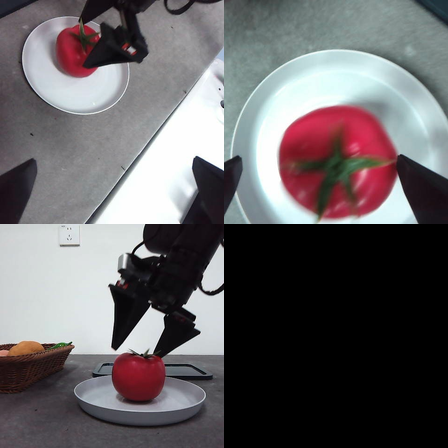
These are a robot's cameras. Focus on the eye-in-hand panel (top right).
### What's the offset between my fingertips and the tomato @ x=337, y=160, per axis of my own frame?
right: 10mm, up: 0mm, forward: 1mm

### Is the plate @ x=283, y=93 located on the left relative to the gripper in this image?
1) Yes
2) No
1) Yes

### Robot, how far forward along the approach axis is the plate @ x=283, y=93 from your fingertips?
1) 185mm
2) 89mm
3) 43mm
4) 385mm
2) 89mm

